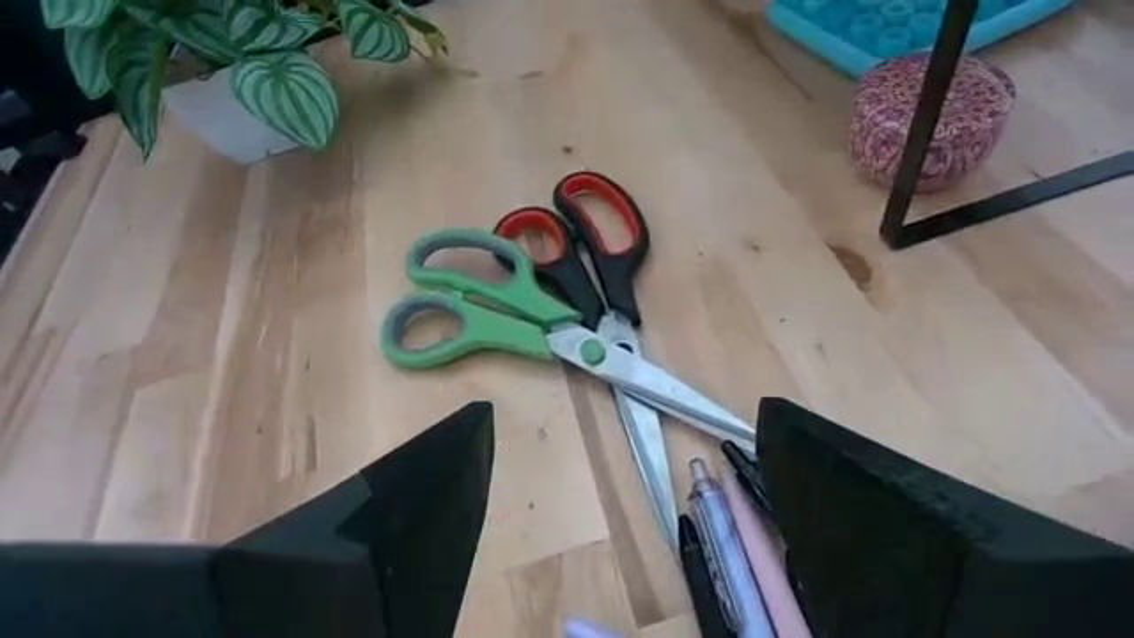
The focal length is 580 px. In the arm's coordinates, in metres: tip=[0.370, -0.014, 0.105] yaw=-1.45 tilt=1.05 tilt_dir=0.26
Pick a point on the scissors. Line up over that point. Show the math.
Scissors: pixel (608, 309)
Going straight down, the gripper lands at: (677, 579)
Offset right in the image ≈ -0.017 m
Offset up in the image ≈ 0.116 m
Image right, in the arm's axes = (cos(yaw), sin(yaw)) = (cos(-1.45), sin(-1.45)) = (0.121, -0.993)
Image up, in the arm's axes = (-sin(yaw), cos(yaw)) = (0.993, 0.121)
Move = offset right × image right + offset up × image up = -0.017 × (0.121, -0.993) + 0.116 × (0.993, 0.121) = (0.113, 0.031) m
New position = tip + move = (0.370, -0.014) + (0.113, 0.031) = (0.483, 0.017) m
Distance to move = √(0.113² + 0.031²) = 0.117 m
Lined up before moving (within 0.02 m)? 0.117 ≥ 0.02, so no
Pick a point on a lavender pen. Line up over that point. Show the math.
Lavender pen: pixel (734, 582)
Going straight down, the gripper lands at: (677, 579)
Offset right in the image ≈ 0.019 m
Offset up in the image ≈ -0.003 m
Image right, in the arm's axes = (cos(yaw), sin(yaw)) = (cos(-1.45), sin(-1.45)) = (0.121, -0.993)
Image up, in the arm's axes = (-sin(yaw), cos(yaw)) = (0.993, 0.121)
Move = offset right × image right + offset up × image up = 0.019 × (0.121, -0.993) + (-0.003) × (0.993, 0.121) = (-0.001, -0.019) m
New position = tip + move = (0.370, -0.014) + (-0.001, -0.019) = (0.369, -0.033) m
Distance to move = √((-0.001)² + (-0.019)²) = 0.019 m
Lined up before moving (within 0.02 m)? 0.019 < 0.02, so yes
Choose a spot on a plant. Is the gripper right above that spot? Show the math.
Plant: pixel (250, 36)
Going straight down, the gripper lands at: (677, 579)
Offset right in the image ≈ -0.198 m
Offset up in the image ≈ 0.274 m
Image right, in the arm's axes = (cos(yaw), sin(yaw)) = (cos(-1.45), sin(-1.45)) = (0.121, -0.993)
Image up, in the arm's axes = (-sin(yaw), cos(yaw)) = (0.993, 0.121)
Move = offset right × image right + offset up × image up = -0.198 × (0.121, -0.993) + 0.274 × (0.993, 0.121) = (0.248, 0.230) m
New position = tip + move = (0.370, -0.014) + (0.248, 0.230) = (0.618, 0.216) m
Distance to move = √(0.248² + 0.230²) = 0.338 m
Lined up (within 0.02 m)? 0.338 ≥ 0.02, so no
